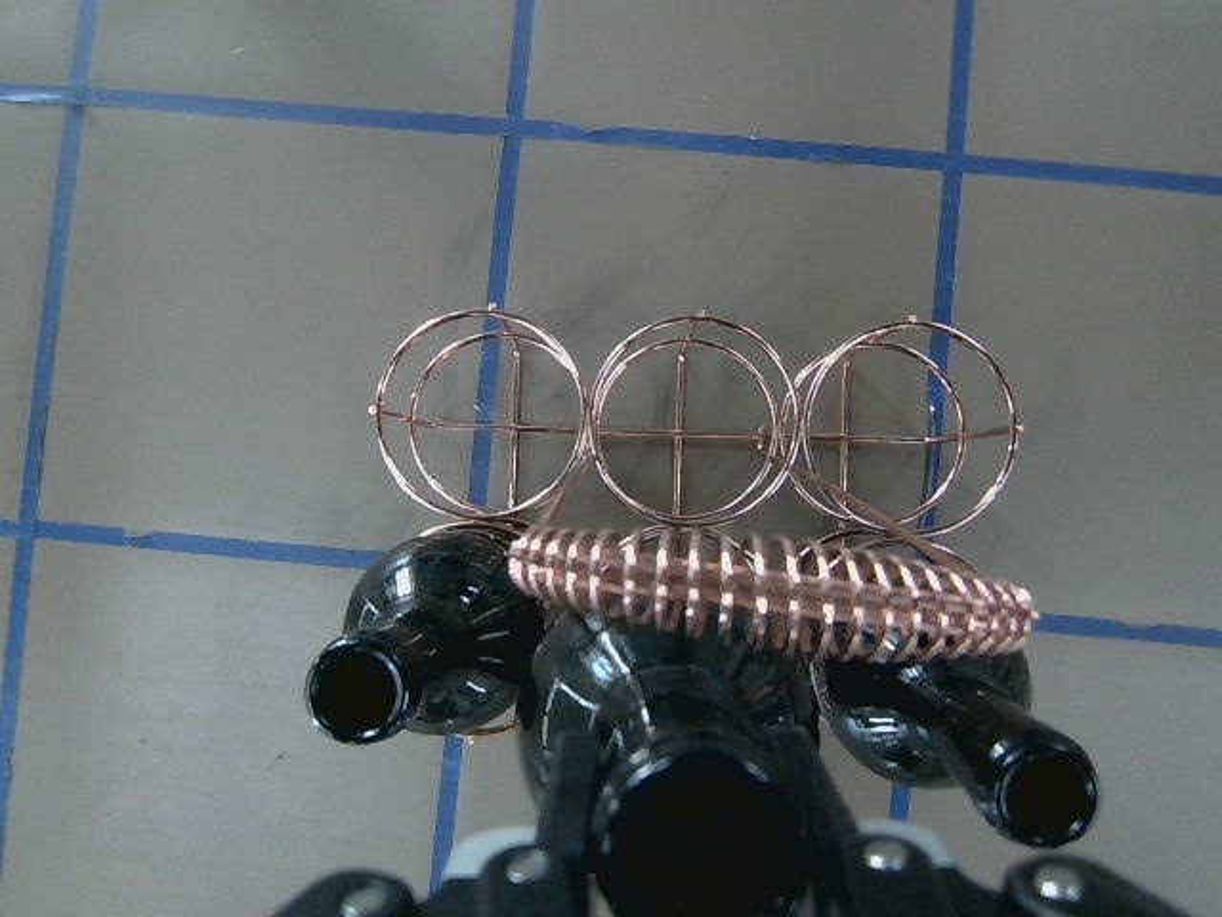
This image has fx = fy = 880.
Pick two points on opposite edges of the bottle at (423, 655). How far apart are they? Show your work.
Actual span: about 6.8 cm
Edge pixels: (411, 539), (432, 733)
Span in the image = sqrt((432 - 411)^2 + (733 - 539)^2) = 195 px
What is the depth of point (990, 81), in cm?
47.1
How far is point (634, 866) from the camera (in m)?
0.118
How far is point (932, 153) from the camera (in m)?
0.472
